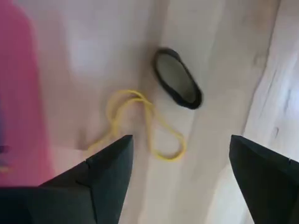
- the pale wooden counter at (236, 75) depth value: 18.7 cm
- the point at (254, 113) observed depth: 19.8 cm
- depth reading for the point at (97, 211): 6.3 cm
- measured distance the pale wooden counter at (236, 75) to the point at (182, 67): 5.5 cm
